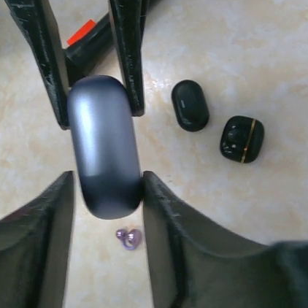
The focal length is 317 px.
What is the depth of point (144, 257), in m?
0.374
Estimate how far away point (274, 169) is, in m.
0.355
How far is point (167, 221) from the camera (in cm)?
8.7
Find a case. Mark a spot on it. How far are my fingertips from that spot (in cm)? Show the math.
Where the fingertips would meet: at (108, 178), depth ≈ 14.9 cm
Case: at (103, 144), depth ≈ 12.0 cm
Ahead = object depth − fingertip depth = 12.0 − 14.9 = -2.9 cm
Right of the fingertips ≈ -0.1 cm
Down from the fingertips ≈ -1.7 cm
Distance = √(ahead² + right² + down²) = √((-2.9)² + (-0.1)² + (-1.7)²) = 3.4 cm
